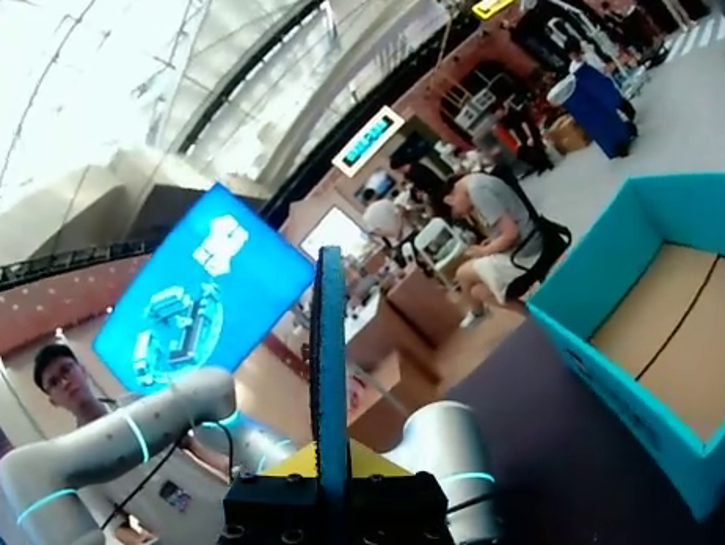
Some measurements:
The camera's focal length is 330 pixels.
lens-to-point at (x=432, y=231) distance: 3.7 m
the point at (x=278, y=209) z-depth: 6.9 m
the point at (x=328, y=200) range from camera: 6.7 m
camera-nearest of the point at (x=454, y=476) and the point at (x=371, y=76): The point at (x=454, y=476)
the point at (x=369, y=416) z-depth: 1.9 m
